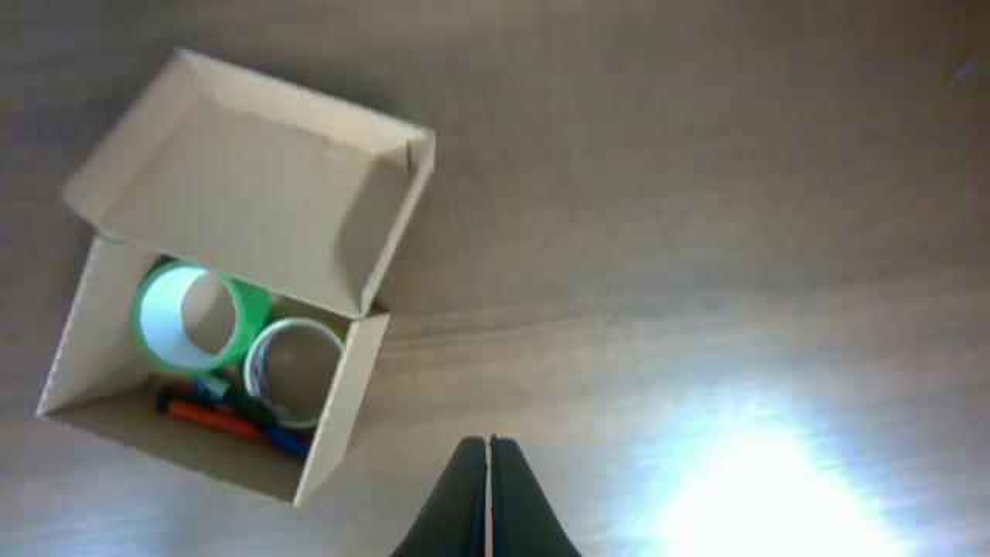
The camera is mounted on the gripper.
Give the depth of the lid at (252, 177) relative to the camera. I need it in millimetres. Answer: about 364 millimetres
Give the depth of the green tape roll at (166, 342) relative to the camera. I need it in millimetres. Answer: about 407 millimetres
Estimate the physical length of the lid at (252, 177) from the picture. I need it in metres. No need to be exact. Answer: about 0.21 metres
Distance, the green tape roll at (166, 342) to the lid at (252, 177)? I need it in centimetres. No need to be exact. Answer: about 16 centimetres
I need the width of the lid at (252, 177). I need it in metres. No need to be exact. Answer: about 0.14 metres
